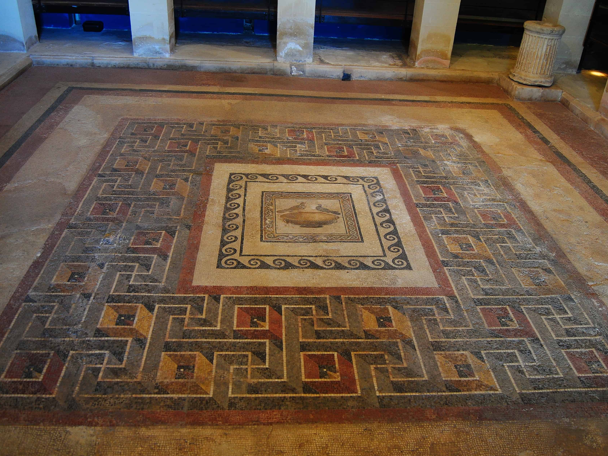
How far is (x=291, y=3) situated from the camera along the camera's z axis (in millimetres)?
6414

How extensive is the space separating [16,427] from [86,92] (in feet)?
13.9

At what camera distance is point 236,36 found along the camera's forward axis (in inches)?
300

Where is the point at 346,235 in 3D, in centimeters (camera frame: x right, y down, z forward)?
(29, 5, 367)

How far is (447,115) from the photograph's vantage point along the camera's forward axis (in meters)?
5.71

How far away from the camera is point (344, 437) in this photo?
2.33 metres

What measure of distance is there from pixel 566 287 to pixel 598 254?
52cm

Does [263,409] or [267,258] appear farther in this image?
[267,258]

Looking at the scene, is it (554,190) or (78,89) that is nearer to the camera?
(554,190)

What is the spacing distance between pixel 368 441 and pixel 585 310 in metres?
1.63

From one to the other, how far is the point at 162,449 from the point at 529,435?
160 centimetres

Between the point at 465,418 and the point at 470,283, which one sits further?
the point at 470,283

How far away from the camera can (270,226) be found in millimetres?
3717

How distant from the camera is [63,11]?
6973 mm

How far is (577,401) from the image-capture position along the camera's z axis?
8.38 feet

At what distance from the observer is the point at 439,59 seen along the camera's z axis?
6.79 metres

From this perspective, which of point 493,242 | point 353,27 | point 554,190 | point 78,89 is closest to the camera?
point 493,242

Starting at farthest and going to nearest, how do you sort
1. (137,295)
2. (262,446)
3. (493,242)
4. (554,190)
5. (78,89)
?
(78,89) → (554,190) → (493,242) → (137,295) → (262,446)

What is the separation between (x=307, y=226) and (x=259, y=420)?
5.32 feet

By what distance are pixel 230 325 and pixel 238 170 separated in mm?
1829

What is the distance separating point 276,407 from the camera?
2.45 m

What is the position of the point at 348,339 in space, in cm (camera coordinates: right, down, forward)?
(23, 59, 283)

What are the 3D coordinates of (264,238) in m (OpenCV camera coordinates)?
(-0.26, 0.07, 3.59)
